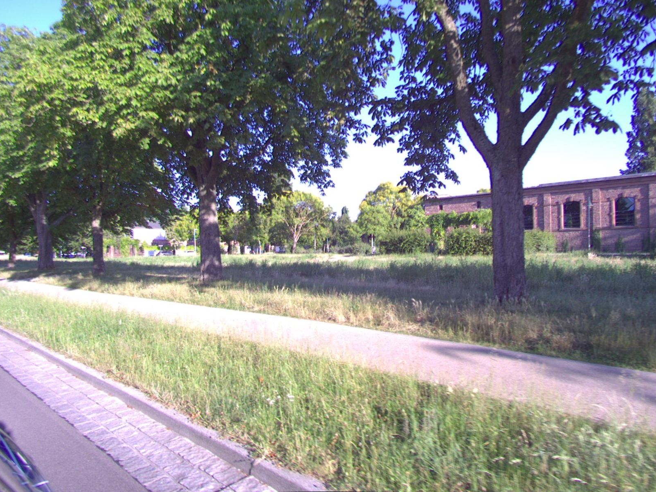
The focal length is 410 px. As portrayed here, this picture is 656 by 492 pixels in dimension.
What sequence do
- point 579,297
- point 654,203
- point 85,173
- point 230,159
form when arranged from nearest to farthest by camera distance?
point 579,297 → point 230,159 → point 85,173 → point 654,203

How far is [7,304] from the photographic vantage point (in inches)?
361

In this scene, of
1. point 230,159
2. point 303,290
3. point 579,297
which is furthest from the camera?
point 230,159

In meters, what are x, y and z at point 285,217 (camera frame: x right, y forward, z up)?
(-6.06, 57.83, 3.90)

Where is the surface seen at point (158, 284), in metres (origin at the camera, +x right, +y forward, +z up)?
(-5.09, 12.36, -1.13)

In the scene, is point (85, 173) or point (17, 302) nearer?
point (17, 302)

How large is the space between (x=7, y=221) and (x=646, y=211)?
53.8 meters

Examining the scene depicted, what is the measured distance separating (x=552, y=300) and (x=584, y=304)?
0.45m

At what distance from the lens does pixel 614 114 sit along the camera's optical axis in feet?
20.1

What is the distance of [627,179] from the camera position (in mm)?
36711

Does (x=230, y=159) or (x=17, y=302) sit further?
(x=230, y=159)

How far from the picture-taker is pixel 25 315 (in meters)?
7.50

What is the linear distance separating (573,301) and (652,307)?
0.96m

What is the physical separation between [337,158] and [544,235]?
2659 centimetres

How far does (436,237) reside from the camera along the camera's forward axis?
3720 centimetres

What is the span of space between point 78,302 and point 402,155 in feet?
29.0

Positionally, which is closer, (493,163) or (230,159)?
(493,163)

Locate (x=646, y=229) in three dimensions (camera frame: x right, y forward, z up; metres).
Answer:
(28.06, 35.80, 1.39)

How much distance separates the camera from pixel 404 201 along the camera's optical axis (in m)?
52.6

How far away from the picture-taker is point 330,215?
5926 cm

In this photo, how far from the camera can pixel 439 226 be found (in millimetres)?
37077

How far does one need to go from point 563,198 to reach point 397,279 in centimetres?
3762

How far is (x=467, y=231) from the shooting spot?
104 feet
